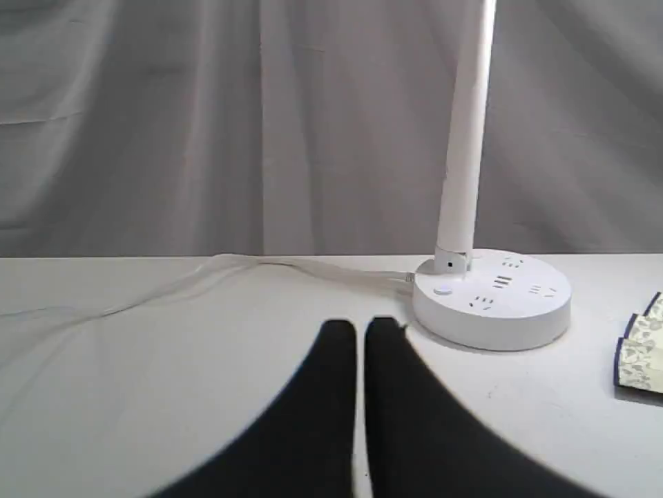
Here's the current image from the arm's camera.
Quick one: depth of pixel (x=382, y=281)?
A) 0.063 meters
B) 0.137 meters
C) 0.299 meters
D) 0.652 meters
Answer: D)
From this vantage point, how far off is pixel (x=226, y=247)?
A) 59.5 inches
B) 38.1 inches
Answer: A)
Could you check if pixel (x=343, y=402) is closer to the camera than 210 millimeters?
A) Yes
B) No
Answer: A)
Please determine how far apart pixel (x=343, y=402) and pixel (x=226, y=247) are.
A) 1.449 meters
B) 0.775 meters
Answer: A)
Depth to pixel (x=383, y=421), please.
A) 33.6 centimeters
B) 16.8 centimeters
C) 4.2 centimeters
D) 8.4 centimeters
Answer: D)
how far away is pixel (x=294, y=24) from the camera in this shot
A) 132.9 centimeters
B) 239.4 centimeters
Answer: A)
